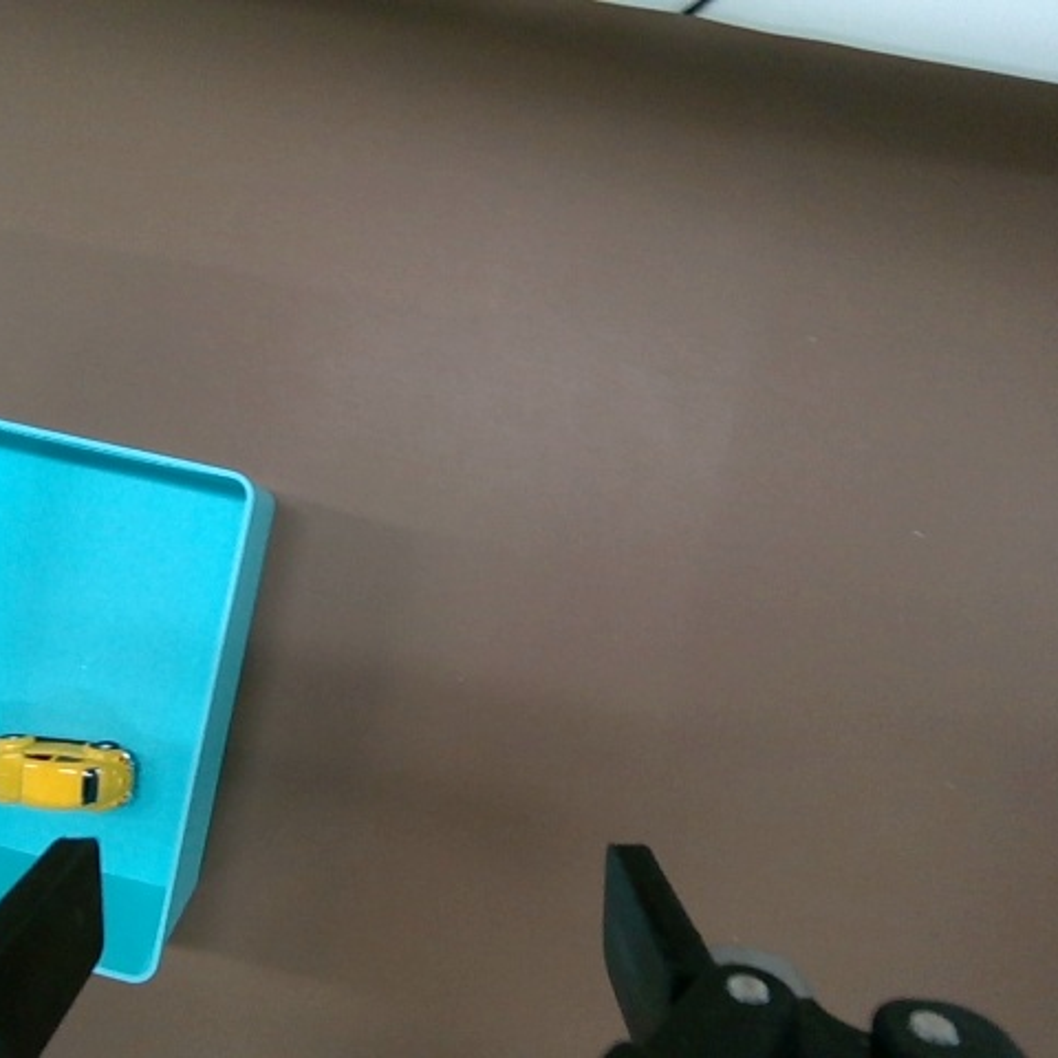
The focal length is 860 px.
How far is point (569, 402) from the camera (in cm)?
59.2
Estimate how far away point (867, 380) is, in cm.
57.7
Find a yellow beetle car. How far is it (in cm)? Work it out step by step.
Position in the image: (34, 770)
Edge pixels: (57, 807), (62, 739)
Apparent size = √((62 − 57)² + (807 − 739)²) = 68 px
Real size ≈ 4.7 cm
Distance = focal length × real size / apparent size = 860 × 4.7 / 68 = 59.4 cm
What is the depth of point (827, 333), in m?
0.578
